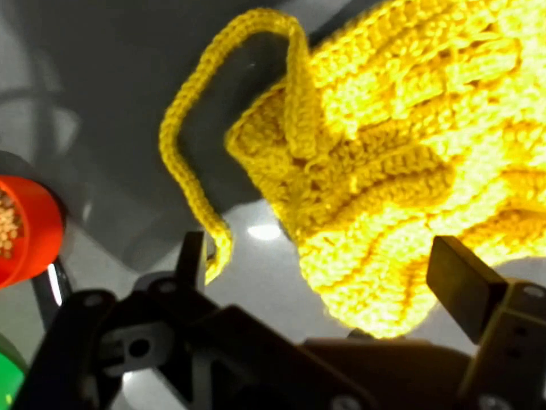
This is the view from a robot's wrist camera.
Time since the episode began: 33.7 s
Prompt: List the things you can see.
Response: Yellow knitted item with cord, red-orange container, small tan pieces, green object, black gripper, grey surface

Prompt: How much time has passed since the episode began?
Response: 33.7 s

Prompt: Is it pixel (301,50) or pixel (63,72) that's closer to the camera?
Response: pixel (301,50)

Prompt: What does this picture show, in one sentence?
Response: Your black gripper is over a grey surface near a yellow crocheted-looking item with a cord, with a red-orange container and a bit of something green at the left edge.

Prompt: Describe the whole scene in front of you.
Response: A bright yellow knitted or crocheted item with a long looped cord lies on a grey, shiny surface, strongly lit on its right side. Your dark gripper reaches in from the bottom of the view. At the left edge there is a red-orange container holding small tan pieces, with part of a green object below it.

